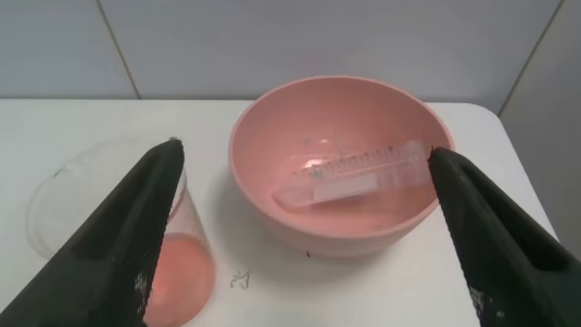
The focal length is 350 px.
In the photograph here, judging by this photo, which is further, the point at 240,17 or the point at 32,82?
the point at 32,82

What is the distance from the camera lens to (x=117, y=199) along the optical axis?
8.9 centimetres

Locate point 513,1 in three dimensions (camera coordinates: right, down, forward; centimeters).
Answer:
(18.6, -13.5, 30.2)

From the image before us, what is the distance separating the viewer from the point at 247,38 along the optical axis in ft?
1.11

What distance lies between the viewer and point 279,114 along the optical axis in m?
0.29

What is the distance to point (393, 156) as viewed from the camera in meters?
0.27

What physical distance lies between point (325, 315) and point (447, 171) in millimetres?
161

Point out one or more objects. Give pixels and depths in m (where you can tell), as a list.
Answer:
- emptied clear tube (350, 175)
- pink plastic bowl (256, 145): 0.274 m

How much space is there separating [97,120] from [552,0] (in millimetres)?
442

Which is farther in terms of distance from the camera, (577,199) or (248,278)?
(577,199)

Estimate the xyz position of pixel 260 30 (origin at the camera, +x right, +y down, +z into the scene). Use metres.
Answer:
(-0.029, -0.124, 0.332)

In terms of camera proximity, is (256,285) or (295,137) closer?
(256,285)

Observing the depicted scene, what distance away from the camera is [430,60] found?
1.135 feet

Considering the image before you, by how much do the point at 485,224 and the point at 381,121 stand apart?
0.21 m

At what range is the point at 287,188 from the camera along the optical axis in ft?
0.96

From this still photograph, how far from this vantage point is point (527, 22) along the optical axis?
314mm

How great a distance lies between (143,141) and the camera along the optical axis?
0.35 meters

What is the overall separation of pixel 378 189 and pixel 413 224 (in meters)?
0.08
